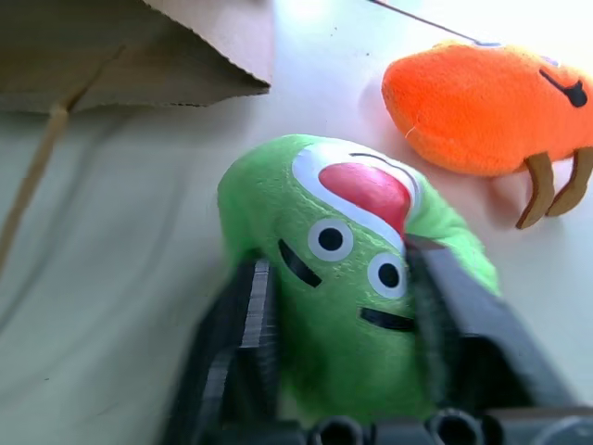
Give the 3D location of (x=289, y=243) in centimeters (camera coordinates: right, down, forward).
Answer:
(0.0, 0.5, 8.2)

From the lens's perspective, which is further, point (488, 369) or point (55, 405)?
point (55, 405)

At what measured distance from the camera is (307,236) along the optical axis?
0.081m

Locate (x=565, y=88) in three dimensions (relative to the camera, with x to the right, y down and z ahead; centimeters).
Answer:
(10.1, -4.8, 13.1)

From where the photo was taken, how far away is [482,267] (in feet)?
0.305

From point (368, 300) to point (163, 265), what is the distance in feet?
0.213

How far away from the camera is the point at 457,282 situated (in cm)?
7.1

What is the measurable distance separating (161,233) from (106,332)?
0.107 ft

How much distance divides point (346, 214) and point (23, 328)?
0.089 m

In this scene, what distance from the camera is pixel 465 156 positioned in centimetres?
13.9

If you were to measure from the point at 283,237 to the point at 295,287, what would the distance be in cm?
1.2

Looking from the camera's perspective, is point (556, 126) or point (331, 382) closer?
point (331, 382)

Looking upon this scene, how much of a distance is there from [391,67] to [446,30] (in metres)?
0.096

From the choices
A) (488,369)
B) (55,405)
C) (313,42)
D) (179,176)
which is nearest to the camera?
(488,369)

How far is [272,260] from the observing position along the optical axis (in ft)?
0.276

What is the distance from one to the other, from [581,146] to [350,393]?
0.134 metres

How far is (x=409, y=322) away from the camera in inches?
2.96

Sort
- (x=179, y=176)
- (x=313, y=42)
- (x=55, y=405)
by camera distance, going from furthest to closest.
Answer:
1. (x=313, y=42)
2. (x=179, y=176)
3. (x=55, y=405)

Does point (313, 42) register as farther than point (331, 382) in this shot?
Yes

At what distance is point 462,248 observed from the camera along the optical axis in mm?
95

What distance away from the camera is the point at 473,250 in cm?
9.7

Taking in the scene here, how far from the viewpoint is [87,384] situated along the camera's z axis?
92mm

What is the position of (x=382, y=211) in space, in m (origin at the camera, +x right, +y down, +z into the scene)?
(0.022, -0.002, 0.086)
